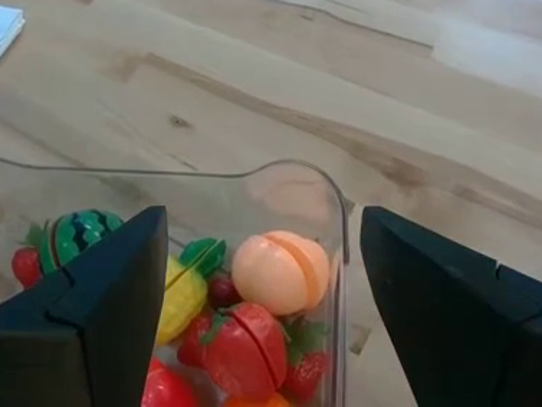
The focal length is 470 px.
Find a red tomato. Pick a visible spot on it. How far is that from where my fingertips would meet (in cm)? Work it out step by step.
Where the fingertips would meet: pixel (277, 226), depth ≈ 10.9 cm
Red tomato: pixel (245, 341), depth ≈ 24.8 cm
Forward = object depth - fingertip depth = 24.8 - 10.9 = 13.9 cm
Right of the fingertips ≈ -0.4 cm
Down from the fingertips ≈ 8.4 cm
Distance = sqrt(forward^2 + right^2 + down^2) = sqrt(13.9^2 + (-0.4)^2 + 8.4^2) = 16.2 cm
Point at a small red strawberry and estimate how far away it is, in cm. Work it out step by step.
Location: (191, 350)
Edge pixels: (188, 364), (199, 316)
Apparent span = sqrt((199 - 188)^2 + (364 - 316)^2) = 49 px
Actual span ≈ 2.9 cm
Distance = focal length * actual span / apparent span = 470 * 2.9 / 49 = 27.8 cm
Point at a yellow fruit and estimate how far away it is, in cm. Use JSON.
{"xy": [184, 296], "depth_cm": 28.7}
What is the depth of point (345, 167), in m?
0.340
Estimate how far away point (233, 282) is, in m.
0.297
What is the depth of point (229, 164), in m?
0.360
